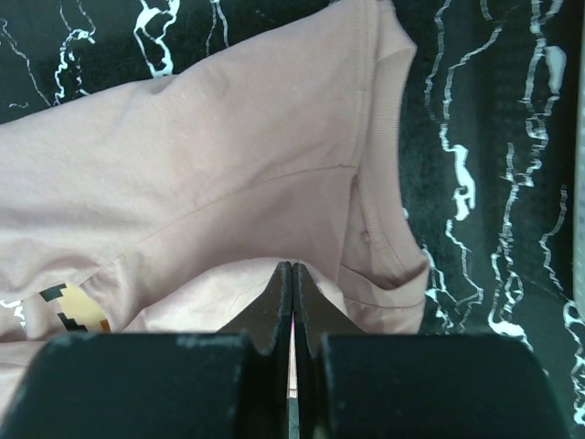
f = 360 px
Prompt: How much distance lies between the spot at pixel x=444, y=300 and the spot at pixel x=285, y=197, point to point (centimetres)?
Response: 14.5 cm or so.

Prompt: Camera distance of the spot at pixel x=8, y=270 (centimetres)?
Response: About 27.6 cm from the camera.

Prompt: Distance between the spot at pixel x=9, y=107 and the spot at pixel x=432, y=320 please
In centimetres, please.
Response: Estimated: 33.9 cm.

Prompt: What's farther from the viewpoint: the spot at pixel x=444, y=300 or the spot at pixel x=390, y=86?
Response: My answer is the spot at pixel x=444, y=300.

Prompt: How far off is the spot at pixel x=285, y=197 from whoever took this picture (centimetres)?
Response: I'd say 24.7 cm.

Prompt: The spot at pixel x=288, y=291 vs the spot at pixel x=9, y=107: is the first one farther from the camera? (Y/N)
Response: N

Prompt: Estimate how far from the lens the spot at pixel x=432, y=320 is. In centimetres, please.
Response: Estimated at 27.8 cm.

